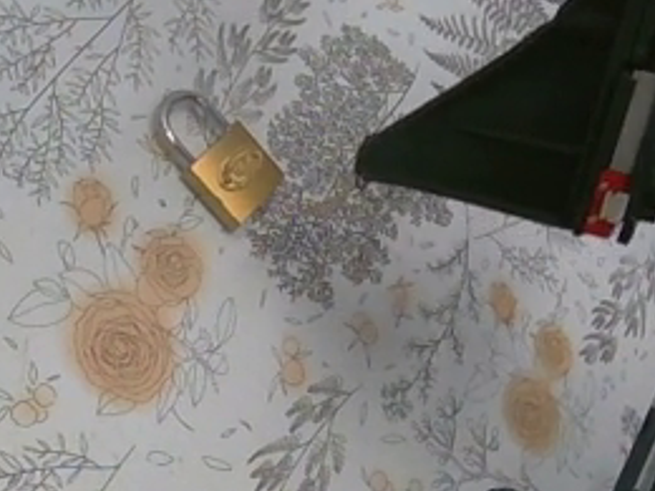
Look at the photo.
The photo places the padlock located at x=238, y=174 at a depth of 400 mm.
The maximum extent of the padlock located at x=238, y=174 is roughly 60 mm.
